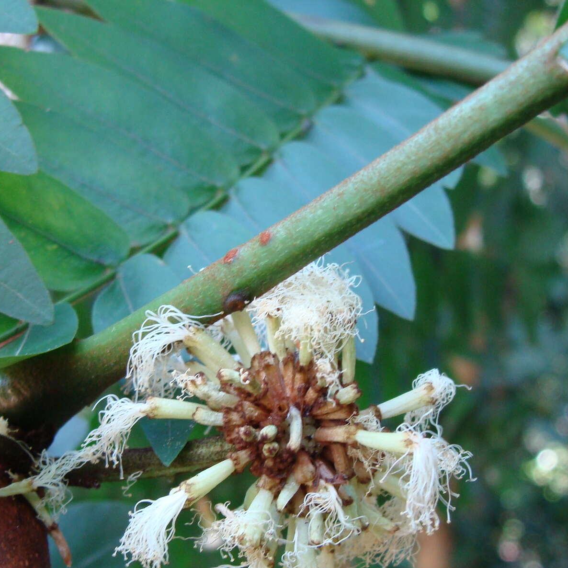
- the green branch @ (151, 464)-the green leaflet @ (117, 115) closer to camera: green branch
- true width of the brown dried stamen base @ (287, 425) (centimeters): 2
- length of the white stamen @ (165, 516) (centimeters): 2
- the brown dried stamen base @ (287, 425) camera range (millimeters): 140
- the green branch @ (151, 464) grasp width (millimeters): 4
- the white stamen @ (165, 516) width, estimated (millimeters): 6
